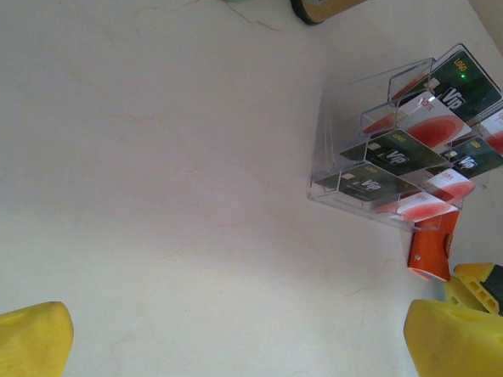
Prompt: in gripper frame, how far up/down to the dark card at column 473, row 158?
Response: 3.7 centimeters down

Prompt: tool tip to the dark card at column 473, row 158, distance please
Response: 33.7 centimeters

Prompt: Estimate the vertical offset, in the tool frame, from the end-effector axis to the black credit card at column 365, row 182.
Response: 4.7 centimeters down

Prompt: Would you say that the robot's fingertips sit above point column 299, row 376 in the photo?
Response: yes

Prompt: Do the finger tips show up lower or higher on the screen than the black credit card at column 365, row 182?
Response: lower

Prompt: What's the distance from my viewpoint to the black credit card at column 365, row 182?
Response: 29.6 centimeters

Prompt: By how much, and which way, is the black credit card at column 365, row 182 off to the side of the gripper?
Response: 11.6 centimeters right

